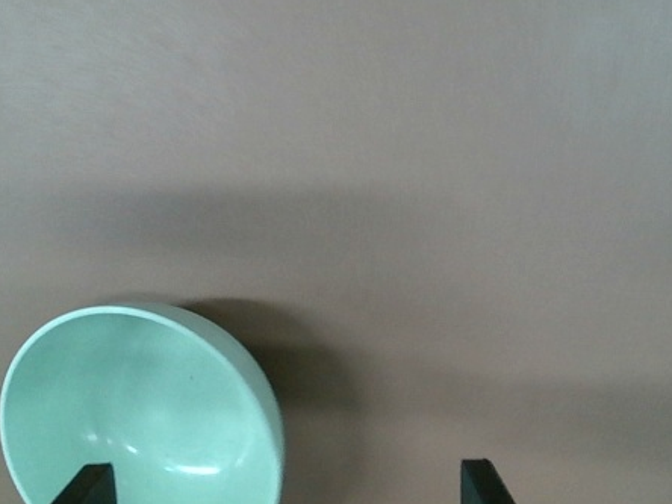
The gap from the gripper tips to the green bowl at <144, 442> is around 17 centimeters.
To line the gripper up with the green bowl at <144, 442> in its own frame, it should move 9 centimeters left and 6 centimeters down.
